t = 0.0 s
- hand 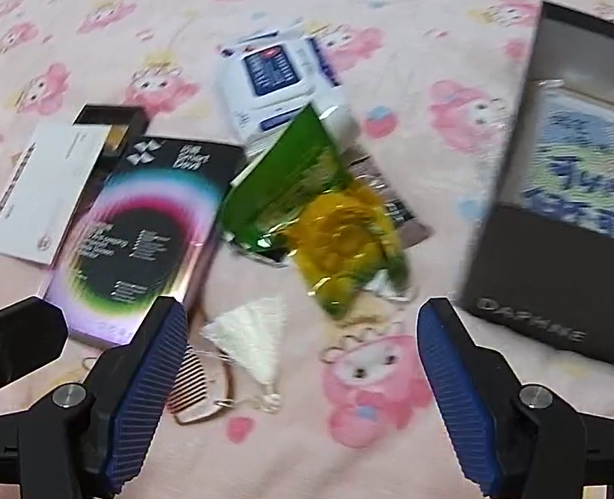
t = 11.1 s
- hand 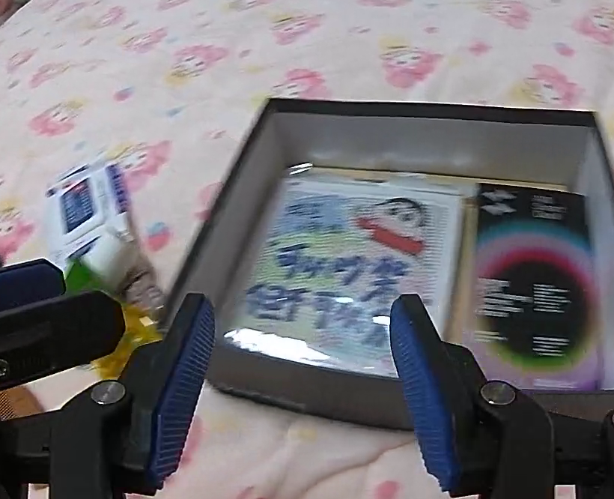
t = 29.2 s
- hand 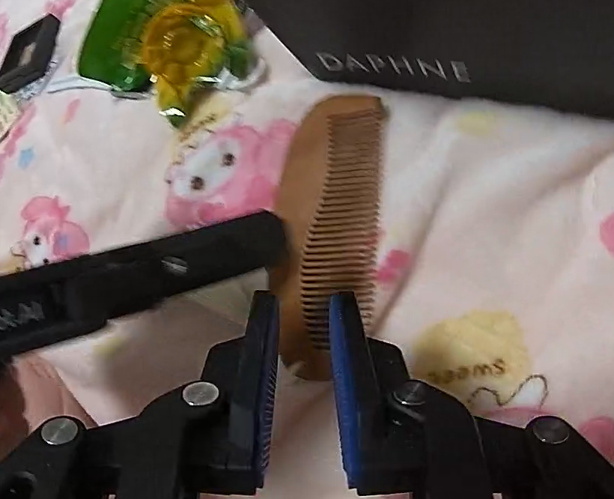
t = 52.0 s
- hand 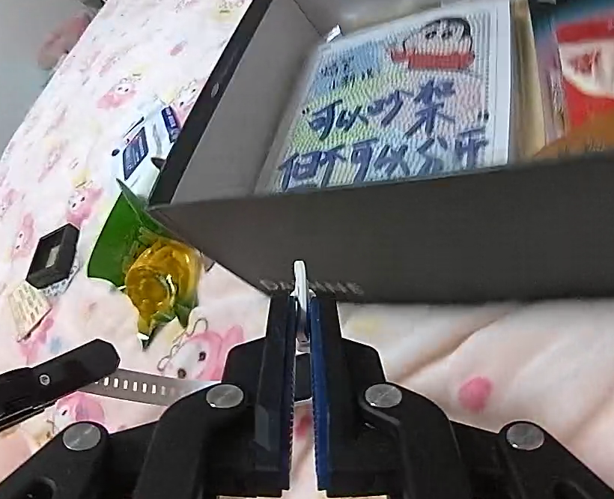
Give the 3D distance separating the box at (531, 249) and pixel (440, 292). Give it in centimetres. Approximately 6.4 cm.
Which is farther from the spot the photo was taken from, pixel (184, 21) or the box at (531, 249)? Pixel (184, 21).
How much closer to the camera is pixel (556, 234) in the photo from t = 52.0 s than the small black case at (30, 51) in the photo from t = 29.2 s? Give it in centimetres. 21.9 cm.
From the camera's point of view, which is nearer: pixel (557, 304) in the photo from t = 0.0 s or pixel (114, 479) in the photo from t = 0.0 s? Pixel (114, 479) in the photo from t = 0.0 s.
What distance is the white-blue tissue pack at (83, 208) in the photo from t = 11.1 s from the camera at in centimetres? Approximately 46.5 cm.
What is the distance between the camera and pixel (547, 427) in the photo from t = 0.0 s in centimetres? Approximately 7.0 cm.
